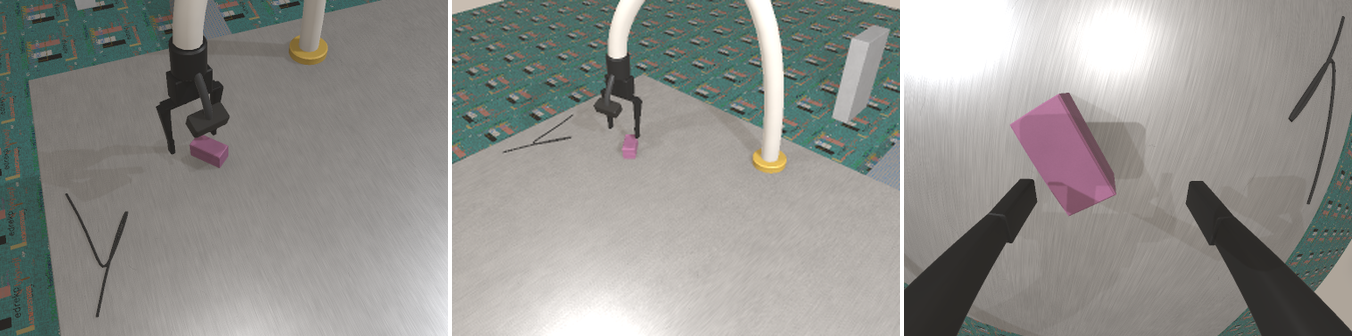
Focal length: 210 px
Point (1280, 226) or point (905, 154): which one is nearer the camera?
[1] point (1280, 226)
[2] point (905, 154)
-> 2
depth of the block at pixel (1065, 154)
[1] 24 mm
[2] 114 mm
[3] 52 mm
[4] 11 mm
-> 2
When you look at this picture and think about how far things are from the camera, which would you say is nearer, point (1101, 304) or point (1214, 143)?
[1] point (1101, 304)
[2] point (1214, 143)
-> 2
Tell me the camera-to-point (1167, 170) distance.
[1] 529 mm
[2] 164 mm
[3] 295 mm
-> 2
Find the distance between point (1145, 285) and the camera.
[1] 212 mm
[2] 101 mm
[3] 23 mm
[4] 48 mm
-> 1
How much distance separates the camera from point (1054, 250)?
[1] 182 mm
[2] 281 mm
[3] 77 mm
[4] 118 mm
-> 1
